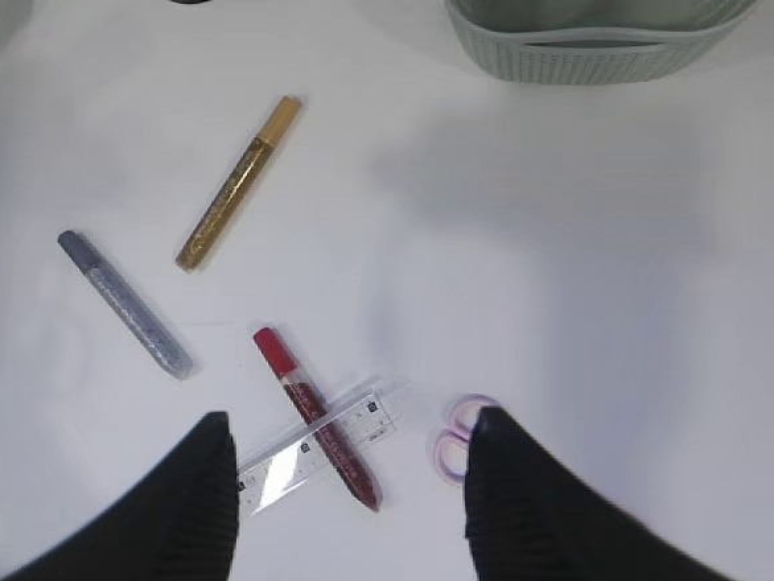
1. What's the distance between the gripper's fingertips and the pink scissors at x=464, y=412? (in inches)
The fingertips are 10.8 inches from the pink scissors at x=464, y=412.
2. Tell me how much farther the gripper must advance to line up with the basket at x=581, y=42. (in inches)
8.8 inches from the fingertips.
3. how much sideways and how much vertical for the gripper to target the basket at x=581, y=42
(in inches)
Correction is 4.5 inches right and 2.1 inches up.
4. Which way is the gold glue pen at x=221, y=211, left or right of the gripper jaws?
Should be left.
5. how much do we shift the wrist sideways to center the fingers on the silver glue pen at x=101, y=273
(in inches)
6.3 inches left or so.
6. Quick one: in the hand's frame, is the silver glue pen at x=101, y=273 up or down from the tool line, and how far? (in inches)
The TCP, moving up or down in the gripper's own frame to center on the silver glue pen at x=101, y=273, needs to go 3.8 inches down.
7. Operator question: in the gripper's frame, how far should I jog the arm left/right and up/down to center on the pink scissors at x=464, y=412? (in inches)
To center the pink scissors at x=464, y=412 on the tool axis, the gripper moves 2.9 inches right and 6.0 inches down.
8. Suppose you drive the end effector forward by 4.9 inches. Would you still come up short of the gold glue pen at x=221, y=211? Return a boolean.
True
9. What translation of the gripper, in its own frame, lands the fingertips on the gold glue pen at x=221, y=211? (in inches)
In the end effector's own frame, reaching the gold glue pen at x=221, y=211 takes a move of 3.0 inches left, 2.1 inches down and 12.0 inches forward.
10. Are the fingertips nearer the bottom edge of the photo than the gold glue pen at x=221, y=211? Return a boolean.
True.
